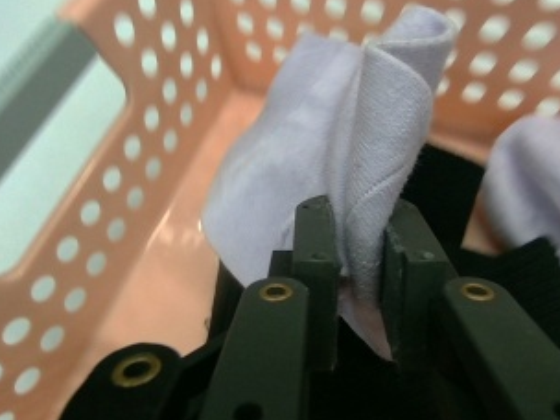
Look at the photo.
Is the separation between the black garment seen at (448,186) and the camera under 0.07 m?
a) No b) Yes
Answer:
a)
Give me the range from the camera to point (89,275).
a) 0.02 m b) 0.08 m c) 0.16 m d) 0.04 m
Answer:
c)
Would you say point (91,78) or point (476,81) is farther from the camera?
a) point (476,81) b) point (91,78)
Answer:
b)
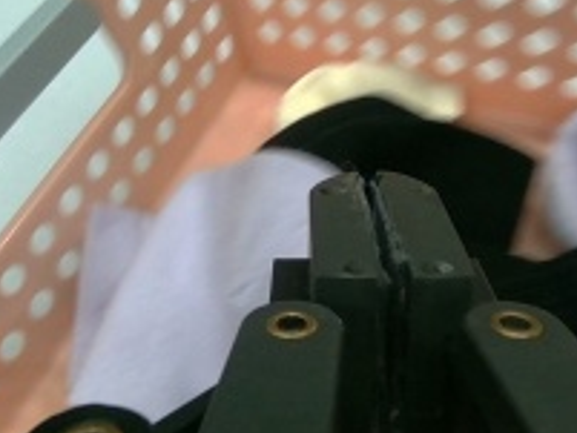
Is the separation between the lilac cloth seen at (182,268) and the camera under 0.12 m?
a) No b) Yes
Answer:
a)
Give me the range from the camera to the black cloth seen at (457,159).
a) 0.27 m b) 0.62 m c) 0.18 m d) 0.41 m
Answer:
c)
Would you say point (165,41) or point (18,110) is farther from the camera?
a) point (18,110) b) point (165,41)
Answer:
b)
